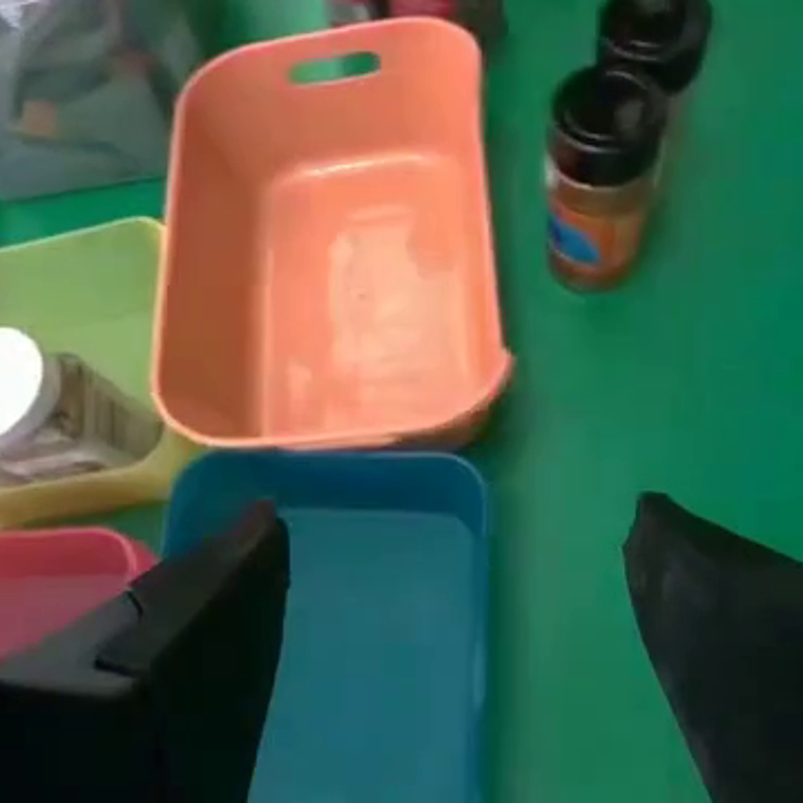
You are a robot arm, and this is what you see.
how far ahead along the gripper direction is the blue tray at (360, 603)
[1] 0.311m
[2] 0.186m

2

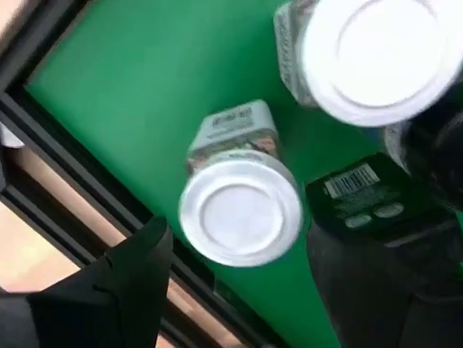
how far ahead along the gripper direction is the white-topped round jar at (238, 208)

0.020m

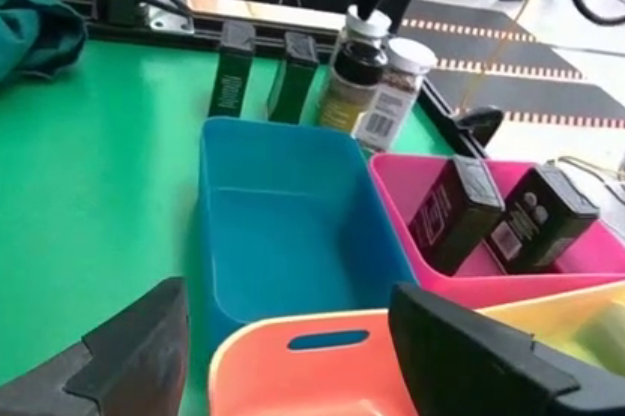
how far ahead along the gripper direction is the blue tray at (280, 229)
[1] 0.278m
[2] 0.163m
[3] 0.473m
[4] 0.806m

1

